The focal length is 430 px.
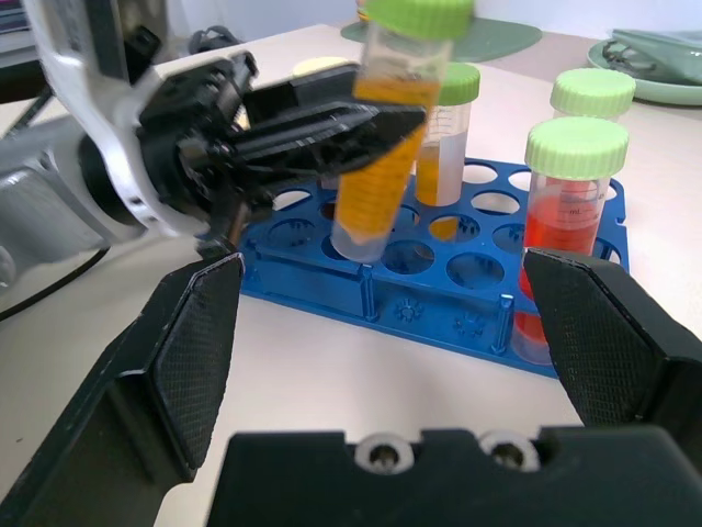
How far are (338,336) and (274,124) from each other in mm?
127

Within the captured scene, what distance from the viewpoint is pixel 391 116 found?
145mm

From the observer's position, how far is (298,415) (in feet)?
0.668

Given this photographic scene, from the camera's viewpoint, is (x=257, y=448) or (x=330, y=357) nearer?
(x=257, y=448)

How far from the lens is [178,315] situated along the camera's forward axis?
7.0cm

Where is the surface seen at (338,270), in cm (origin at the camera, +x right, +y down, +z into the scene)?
(-0.5, 0.5, 22.2)

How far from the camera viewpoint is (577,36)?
61.5cm

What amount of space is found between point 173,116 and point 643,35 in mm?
496

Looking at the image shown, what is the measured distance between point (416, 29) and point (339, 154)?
4.6cm

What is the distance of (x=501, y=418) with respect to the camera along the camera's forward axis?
0.195m

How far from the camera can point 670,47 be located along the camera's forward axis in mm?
416

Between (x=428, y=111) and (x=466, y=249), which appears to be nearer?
(x=428, y=111)

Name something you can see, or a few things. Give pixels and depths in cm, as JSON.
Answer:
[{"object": "red tube", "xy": [568, 225], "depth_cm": 16.4}]

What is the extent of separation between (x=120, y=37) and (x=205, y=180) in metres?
0.051

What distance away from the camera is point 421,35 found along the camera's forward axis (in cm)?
13.3

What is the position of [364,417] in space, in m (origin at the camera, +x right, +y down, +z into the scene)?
(0.008, 0.072, 0.200)

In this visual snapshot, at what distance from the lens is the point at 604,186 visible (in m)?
0.155

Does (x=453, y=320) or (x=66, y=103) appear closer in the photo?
(x=66, y=103)
